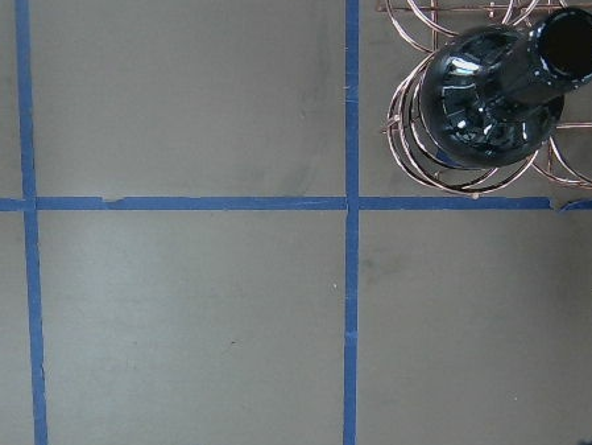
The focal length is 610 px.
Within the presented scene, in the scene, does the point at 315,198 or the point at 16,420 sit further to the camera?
the point at 16,420

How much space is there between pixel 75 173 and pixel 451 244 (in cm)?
29.1

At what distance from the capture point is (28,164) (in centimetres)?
47.5

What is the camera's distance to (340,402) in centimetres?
48.2

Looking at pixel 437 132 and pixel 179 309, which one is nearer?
pixel 437 132

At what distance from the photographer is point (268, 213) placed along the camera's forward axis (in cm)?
46.9

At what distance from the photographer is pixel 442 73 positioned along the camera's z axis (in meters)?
0.292

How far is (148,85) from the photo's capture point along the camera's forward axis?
0.464 metres

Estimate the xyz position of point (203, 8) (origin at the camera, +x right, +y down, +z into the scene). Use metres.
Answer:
(-0.067, -0.157, 0.456)

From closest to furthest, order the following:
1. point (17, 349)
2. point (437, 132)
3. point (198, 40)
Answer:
point (437, 132) < point (198, 40) < point (17, 349)

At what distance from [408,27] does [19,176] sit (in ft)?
1.024

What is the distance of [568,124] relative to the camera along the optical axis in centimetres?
44.9

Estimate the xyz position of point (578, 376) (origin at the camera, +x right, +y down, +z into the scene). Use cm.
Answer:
(22.5, 12.4, 47.0)

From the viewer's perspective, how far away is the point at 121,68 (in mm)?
463

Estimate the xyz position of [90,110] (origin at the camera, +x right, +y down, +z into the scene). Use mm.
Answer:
(-152, -83, 468)

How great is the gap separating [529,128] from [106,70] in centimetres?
31.6

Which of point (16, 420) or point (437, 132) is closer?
point (437, 132)

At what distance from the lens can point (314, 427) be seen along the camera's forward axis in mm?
485

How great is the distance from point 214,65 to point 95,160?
114 millimetres

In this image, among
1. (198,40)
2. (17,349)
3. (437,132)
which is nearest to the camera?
(437,132)

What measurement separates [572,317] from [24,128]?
44.4cm

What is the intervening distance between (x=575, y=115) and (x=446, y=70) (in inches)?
8.36

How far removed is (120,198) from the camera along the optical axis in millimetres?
474
